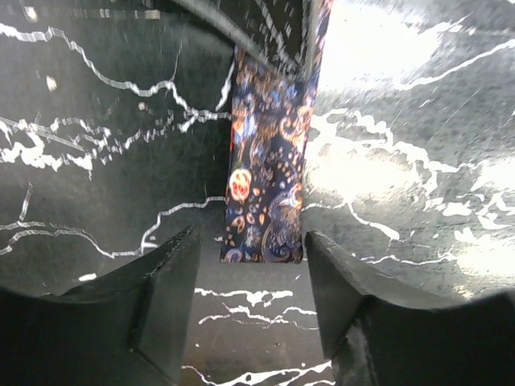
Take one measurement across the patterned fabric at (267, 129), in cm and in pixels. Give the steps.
Real span ≈ 3.3 cm
Endpoints: (232, 126), (306, 134)
Span in pixels = √((306 − 232)² + (134 − 126)²) = 74 px
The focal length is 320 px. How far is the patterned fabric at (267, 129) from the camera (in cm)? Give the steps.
Distance from the camera = focal length × real span ÷ span in pixels = 320 × 3.3 ÷ 74 = 14.3 cm
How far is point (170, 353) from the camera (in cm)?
10.0
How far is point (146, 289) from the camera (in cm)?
7.8
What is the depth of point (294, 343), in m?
0.199
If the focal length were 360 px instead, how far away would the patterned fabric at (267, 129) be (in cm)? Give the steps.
Distance from the camera = focal length × real span ÷ span in pixels = 360 × 3.3 ÷ 74 = 16.1 cm
